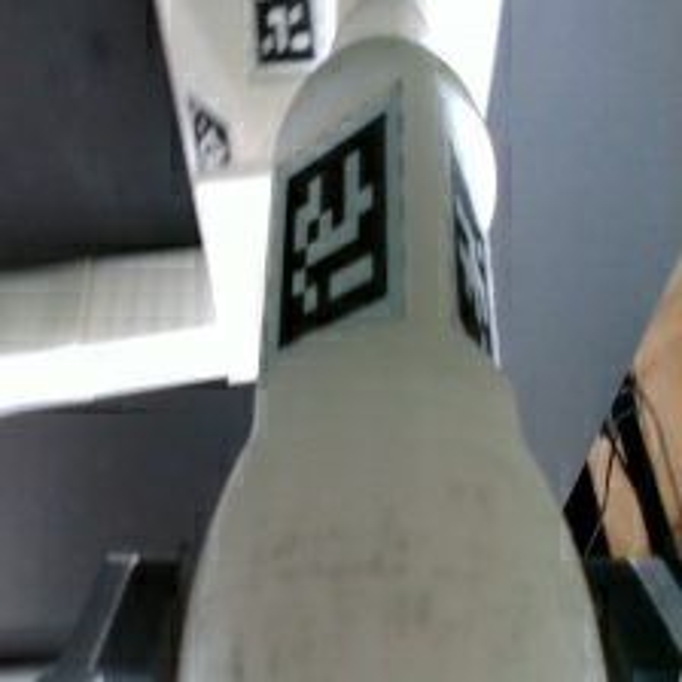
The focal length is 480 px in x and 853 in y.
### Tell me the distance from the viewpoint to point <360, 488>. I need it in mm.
64 mm

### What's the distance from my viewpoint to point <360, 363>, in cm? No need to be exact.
7 cm

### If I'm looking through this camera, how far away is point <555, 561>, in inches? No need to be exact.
3 in

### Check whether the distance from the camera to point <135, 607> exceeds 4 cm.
yes

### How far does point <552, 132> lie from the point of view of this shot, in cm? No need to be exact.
23 cm

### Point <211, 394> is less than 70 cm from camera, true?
yes

